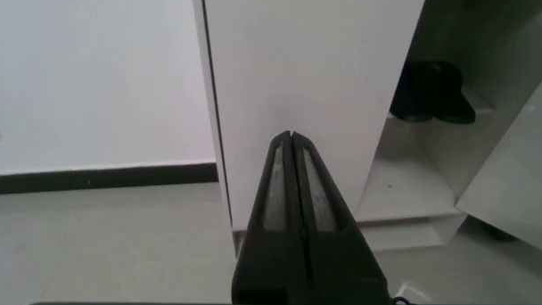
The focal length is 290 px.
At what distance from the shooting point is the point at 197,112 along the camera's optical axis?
62.6 cm

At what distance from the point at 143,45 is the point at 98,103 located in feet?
0.554

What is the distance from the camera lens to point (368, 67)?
33.0 centimetres

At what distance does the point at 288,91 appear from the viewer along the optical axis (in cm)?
33.4

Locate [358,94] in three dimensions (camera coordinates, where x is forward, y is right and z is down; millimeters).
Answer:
(353, 106, -69)

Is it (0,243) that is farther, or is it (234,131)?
(0,243)

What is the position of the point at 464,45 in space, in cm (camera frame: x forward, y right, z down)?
(53.0, 35.2, -19.4)

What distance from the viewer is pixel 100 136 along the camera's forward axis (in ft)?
2.106

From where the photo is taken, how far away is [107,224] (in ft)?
2.173

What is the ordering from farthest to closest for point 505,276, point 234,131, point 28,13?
point 505,276 → point 28,13 → point 234,131

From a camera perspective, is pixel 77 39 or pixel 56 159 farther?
pixel 56 159

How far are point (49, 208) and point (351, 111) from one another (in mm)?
737

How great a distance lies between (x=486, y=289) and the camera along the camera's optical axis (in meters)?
0.584

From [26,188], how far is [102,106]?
1.100ft

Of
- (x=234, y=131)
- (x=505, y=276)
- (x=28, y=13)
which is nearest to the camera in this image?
(x=234, y=131)

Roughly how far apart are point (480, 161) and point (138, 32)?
0.635 meters

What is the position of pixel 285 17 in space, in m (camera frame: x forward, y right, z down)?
(0.280, 0.014, -0.129)

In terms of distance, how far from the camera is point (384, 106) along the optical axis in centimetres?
37.1

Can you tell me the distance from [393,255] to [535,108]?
37.8 cm

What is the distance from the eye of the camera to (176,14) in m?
0.495

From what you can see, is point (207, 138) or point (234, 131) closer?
point (234, 131)

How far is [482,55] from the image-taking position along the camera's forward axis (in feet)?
1.608

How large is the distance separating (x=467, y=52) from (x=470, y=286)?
0.458m
